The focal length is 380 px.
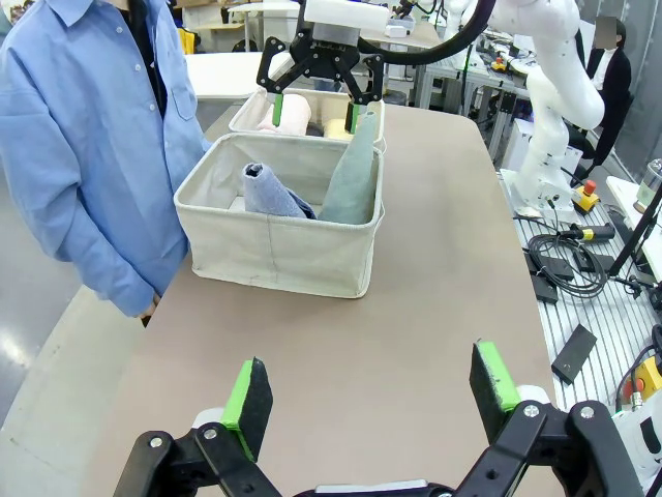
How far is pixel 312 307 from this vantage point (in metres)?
0.54

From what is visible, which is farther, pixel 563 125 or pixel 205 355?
pixel 563 125

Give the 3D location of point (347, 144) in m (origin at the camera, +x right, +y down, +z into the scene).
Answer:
(0.031, -0.181, 0.612)

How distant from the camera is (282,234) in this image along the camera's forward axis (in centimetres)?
47.9

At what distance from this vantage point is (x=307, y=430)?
0.41m

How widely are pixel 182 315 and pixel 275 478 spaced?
26.8 centimetres

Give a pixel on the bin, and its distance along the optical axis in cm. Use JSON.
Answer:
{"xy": [274, 254], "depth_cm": 50.9}

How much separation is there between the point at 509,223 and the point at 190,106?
2.320ft

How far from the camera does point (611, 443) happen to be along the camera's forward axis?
0.206ft

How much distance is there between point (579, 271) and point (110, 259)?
3.541ft

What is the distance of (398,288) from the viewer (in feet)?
1.88

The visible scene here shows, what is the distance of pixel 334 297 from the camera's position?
55.3 centimetres

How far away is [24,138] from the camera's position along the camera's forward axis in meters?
0.40

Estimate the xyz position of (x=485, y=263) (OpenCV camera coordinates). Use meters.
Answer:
(0.276, 0.020, 0.619)

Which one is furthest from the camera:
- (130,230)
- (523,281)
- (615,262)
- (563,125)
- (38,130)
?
(563,125)

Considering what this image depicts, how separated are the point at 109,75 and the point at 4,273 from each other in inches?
79.42

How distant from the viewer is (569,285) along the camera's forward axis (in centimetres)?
75.0

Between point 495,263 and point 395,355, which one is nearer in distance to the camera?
point 395,355
